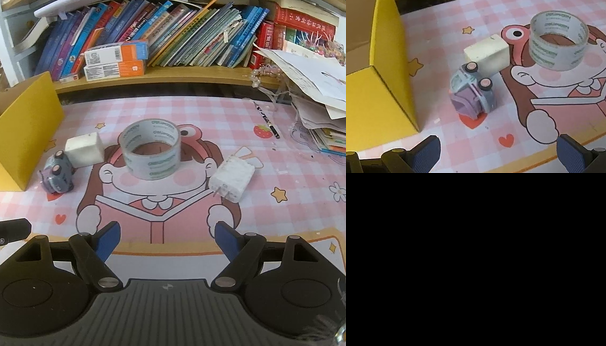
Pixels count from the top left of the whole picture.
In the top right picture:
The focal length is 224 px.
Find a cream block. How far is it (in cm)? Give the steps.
Location: (487, 56)
Opposite edges: (480, 40), (497, 73)
Apparent size = √((497 − 480)² + (73 − 40)²) = 37 px
Physical size ≈ 4.8 cm
Depth = focal length × physical size / apparent size = 224 × 4.8 / 37 = 29.1 cm
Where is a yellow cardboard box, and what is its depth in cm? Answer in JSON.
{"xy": [390, 93], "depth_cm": 18.1}
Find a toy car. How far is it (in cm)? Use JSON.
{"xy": [473, 91], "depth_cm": 23.6}
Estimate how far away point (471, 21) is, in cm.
36.9
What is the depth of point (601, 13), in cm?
38.5
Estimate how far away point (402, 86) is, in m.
0.228
